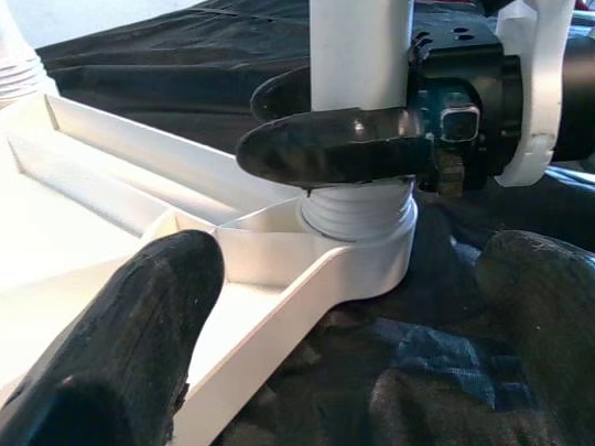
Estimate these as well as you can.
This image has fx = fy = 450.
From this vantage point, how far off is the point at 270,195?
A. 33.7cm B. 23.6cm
B
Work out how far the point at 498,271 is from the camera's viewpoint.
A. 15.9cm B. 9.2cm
B
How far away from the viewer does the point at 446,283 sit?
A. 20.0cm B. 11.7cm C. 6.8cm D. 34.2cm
A
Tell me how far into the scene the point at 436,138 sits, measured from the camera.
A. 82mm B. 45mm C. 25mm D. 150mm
D
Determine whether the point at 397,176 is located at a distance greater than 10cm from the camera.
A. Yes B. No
A
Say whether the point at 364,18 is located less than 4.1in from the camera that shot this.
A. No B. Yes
A
